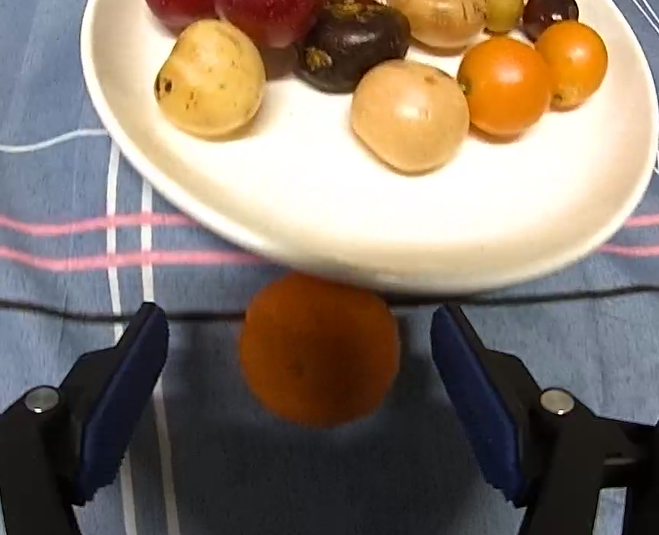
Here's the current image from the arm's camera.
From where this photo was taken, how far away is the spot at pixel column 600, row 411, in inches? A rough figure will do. That's 6 in.
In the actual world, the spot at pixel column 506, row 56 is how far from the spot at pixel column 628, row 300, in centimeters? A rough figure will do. Looks like 11 cm.
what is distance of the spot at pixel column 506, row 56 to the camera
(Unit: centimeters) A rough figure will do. Estimated at 15 cm.
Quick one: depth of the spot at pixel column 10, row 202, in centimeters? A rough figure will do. 15 cm or so.
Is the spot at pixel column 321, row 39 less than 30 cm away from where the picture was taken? yes
